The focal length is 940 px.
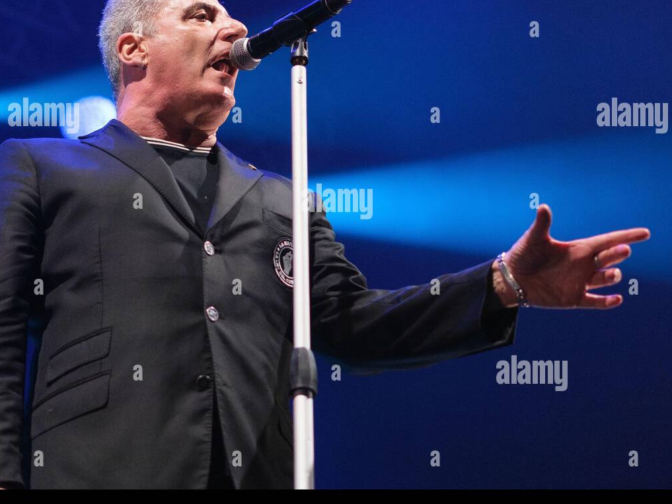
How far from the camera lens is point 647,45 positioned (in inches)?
112

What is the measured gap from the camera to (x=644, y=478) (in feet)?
8.76

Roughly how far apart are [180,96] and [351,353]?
2.46 ft

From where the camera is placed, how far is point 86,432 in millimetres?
1849

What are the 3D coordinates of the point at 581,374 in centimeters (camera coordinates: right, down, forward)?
(71, 36, 271)

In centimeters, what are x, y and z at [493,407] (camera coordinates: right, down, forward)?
(45, 45, 271)

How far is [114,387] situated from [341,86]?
1291 millimetres

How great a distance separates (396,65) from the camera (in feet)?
9.26

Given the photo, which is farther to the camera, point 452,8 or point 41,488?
point 452,8

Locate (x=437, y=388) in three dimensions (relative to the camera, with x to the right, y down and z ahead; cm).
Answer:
(29, 40, 272)

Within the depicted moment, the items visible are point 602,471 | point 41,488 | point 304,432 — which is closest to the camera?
point 304,432

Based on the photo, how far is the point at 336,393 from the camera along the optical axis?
2726mm

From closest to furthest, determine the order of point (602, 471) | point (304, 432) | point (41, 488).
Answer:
point (304, 432)
point (41, 488)
point (602, 471)

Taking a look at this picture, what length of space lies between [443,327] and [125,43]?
3.73 feet

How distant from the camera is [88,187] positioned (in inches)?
79.7

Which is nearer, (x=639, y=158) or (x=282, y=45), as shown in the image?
(x=282, y=45)

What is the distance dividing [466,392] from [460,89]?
0.90 meters

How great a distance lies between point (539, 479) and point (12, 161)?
166cm

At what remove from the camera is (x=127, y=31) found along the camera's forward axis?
245cm

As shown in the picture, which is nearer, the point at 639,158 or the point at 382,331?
the point at 382,331

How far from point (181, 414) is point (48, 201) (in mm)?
545

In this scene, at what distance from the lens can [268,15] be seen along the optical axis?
9.25ft

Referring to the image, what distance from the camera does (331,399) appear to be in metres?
2.72
